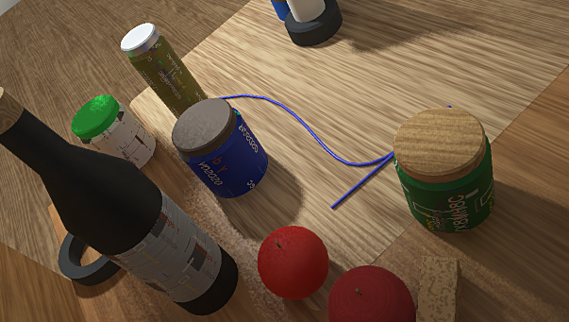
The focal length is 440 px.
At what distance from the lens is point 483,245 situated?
414 millimetres

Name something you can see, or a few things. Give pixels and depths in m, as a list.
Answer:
- jar (445, 169): 0.359 m

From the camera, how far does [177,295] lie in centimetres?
43.6

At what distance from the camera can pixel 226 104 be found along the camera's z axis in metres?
0.515

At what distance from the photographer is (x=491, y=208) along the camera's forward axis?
1.376 ft

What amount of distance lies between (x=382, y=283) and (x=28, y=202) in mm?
2136

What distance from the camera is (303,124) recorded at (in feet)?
1.936

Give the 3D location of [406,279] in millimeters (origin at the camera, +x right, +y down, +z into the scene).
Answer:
(113, 110, 422)

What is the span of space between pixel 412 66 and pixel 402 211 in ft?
0.707

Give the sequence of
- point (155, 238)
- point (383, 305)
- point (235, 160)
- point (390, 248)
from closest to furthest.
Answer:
point (383, 305) → point (155, 238) → point (390, 248) → point (235, 160)

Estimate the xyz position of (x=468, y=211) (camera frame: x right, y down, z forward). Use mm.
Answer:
(161, 44, 397)

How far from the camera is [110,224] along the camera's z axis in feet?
1.127

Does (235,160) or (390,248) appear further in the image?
(235,160)

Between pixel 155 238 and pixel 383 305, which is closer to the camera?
pixel 383 305

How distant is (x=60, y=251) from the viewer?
0.593m

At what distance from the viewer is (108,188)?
0.340m

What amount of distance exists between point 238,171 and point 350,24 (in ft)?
1.039

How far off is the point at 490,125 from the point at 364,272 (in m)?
0.231
